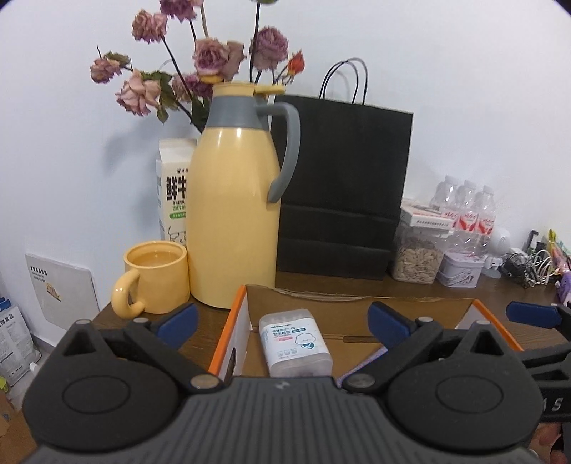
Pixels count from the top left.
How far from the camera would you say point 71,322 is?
764 millimetres

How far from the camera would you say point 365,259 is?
495 millimetres

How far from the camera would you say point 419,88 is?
479 millimetres

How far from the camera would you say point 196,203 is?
337 millimetres

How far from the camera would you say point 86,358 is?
56 millimetres

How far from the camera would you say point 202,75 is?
318 millimetres

